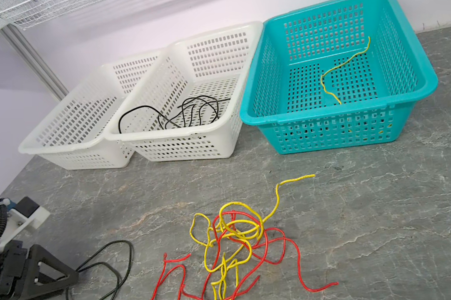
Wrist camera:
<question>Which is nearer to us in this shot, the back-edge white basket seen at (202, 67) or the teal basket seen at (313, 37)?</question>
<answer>teal basket</answer>
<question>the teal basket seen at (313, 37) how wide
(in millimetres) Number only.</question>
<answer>262</answer>
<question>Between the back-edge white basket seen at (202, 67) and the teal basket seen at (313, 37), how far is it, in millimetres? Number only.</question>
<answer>284</answer>
